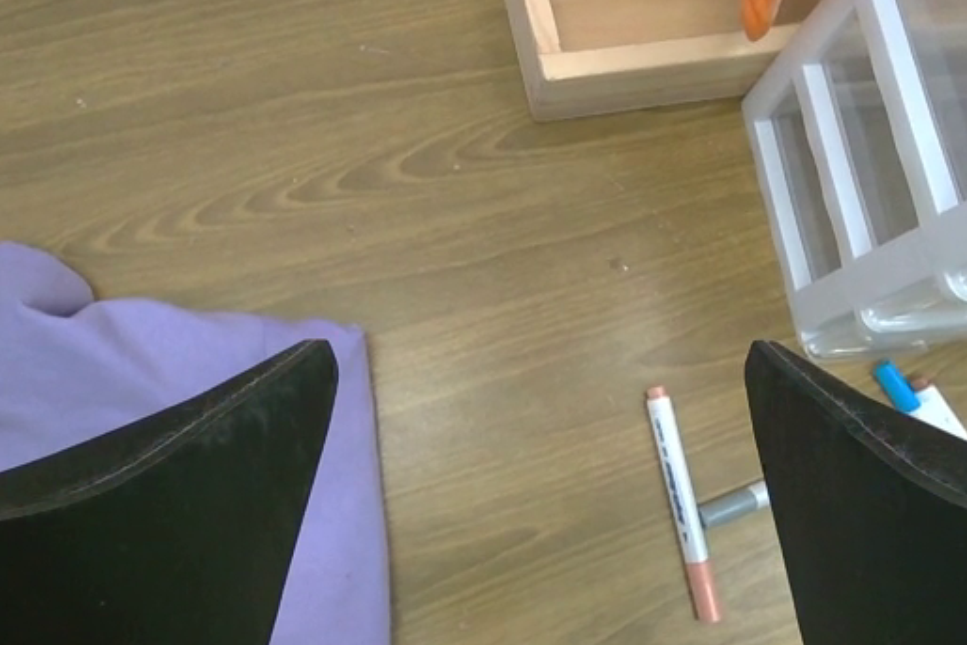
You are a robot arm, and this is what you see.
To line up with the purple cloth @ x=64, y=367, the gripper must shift left.
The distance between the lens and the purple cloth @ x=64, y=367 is 32.2 cm.
